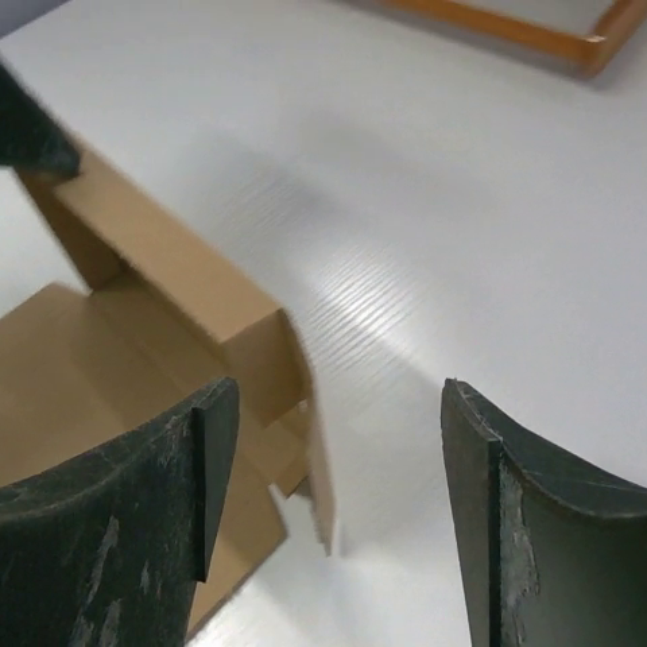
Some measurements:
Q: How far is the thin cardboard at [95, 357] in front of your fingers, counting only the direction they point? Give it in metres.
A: 0.143 m
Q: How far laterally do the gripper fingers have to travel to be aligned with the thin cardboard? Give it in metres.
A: left 0.168 m
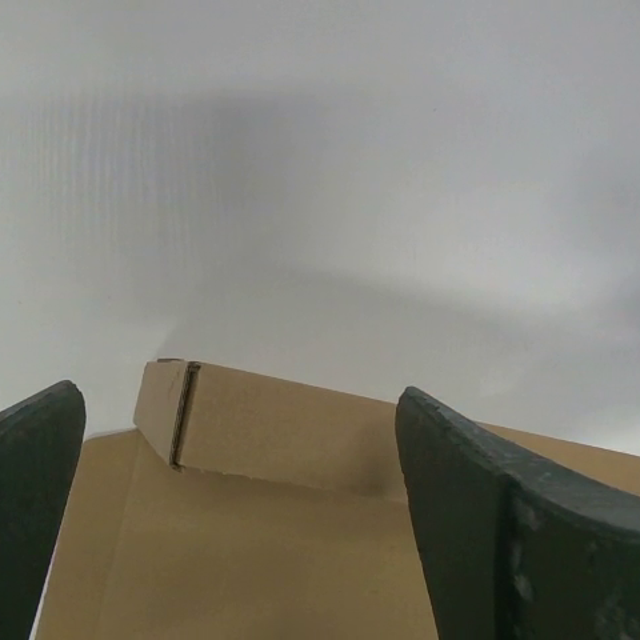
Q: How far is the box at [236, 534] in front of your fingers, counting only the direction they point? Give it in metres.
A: 0.024 m
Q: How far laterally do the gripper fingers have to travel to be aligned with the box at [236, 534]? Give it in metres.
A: left 0.007 m
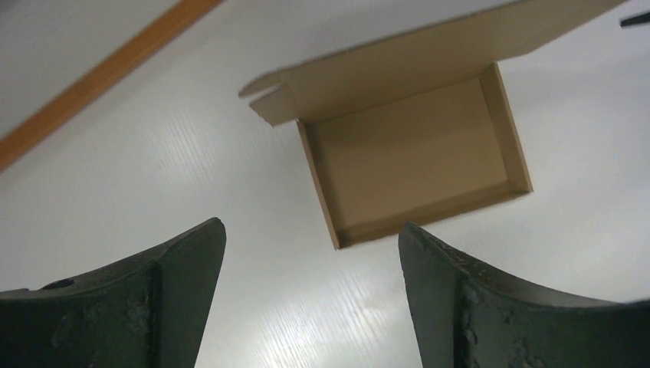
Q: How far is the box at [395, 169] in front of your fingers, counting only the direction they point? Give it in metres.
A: 0.152 m
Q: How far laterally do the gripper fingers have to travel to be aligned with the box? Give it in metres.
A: right 0.080 m
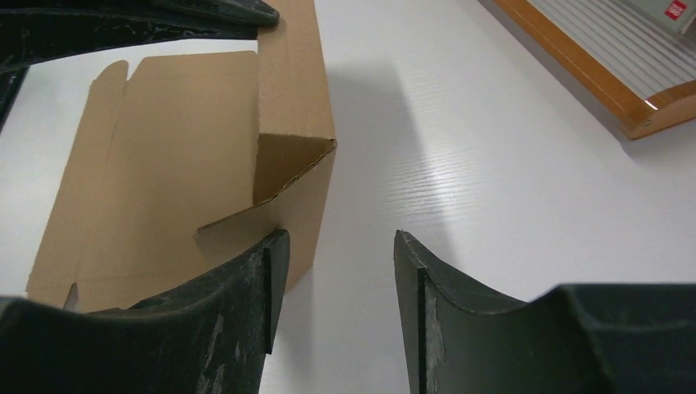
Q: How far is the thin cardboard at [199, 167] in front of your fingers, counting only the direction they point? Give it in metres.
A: 0.124 m
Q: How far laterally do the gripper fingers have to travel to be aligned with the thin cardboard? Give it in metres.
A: left 0.123 m
